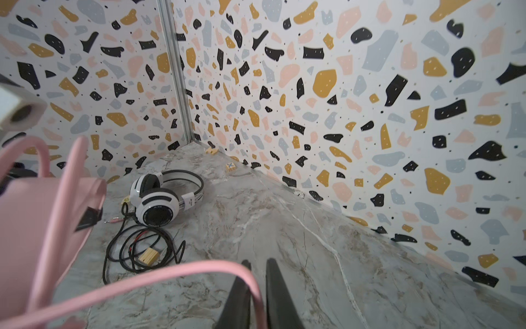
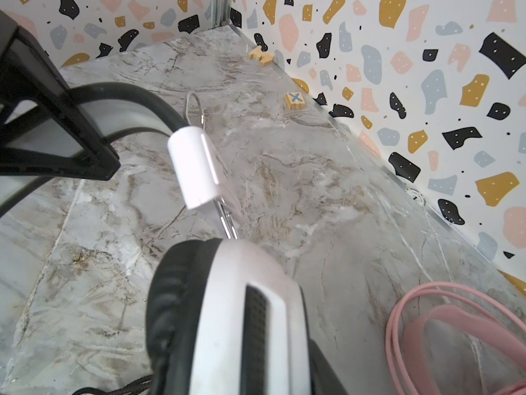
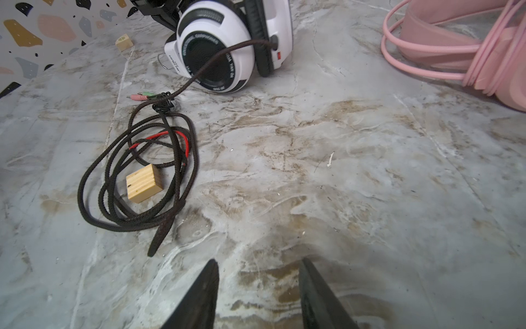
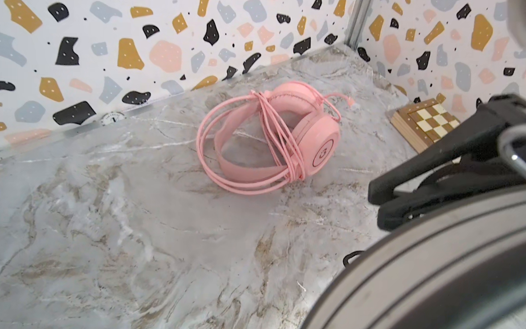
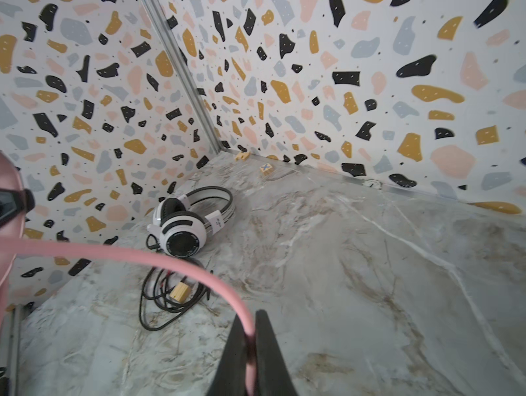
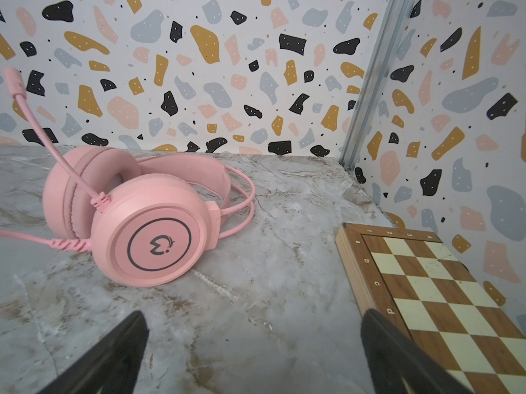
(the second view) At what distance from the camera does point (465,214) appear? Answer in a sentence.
Along the camera's viewing axis, point (465,214) is 46.3 centimetres out.
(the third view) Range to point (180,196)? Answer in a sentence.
From the look of it, point (180,196) is 19.7 centimetres from the camera.
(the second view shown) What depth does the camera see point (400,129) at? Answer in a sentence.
Point (400,129) sits 48.3 centimetres from the camera.
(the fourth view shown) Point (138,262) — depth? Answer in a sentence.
Looking through the camera, point (138,262) is about 40.4 centimetres away.
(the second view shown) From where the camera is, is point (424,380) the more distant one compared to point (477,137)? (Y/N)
N.
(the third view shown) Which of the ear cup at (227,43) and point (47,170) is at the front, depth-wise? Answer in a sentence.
From the camera's viewpoint, the closer of the ear cup at (227,43) and point (47,170) is the ear cup at (227,43).
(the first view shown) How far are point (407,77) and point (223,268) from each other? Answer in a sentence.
As the crow flies, point (407,77) to point (223,268) is 46.5 centimetres.
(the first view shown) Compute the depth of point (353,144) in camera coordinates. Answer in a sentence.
Along the camera's viewing axis, point (353,144) is 47.9 centimetres out.
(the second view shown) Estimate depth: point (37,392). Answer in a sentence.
Looking through the camera, point (37,392) is about 24.0 centimetres away.
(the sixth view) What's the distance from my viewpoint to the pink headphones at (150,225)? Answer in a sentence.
Looking through the camera, the pink headphones at (150,225) are about 17.7 centimetres away.
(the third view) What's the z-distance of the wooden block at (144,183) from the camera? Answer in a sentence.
Looking through the camera, the wooden block at (144,183) is about 20.0 centimetres away.
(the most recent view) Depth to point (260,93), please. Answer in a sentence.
Seen from the camera, point (260,93) lies at a depth of 45.4 centimetres.
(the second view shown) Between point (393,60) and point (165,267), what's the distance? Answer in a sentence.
The vector from point (393,60) to point (165,267) has a length of 48.0 centimetres.
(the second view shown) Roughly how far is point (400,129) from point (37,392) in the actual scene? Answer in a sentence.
Point (37,392) lies at a distance from point (400,129) of about 57.7 centimetres.
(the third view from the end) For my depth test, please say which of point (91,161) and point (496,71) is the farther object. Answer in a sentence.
Between point (91,161) and point (496,71), the one lying at greater depth is point (496,71).
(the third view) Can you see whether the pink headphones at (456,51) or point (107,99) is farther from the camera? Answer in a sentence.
Seen from the camera, of the pink headphones at (456,51) and point (107,99) the further one is point (107,99).
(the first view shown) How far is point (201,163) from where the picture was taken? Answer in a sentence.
In camera coordinates, point (201,163) has a depth of 72.4 centimetres.
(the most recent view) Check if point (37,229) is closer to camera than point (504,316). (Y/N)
N.
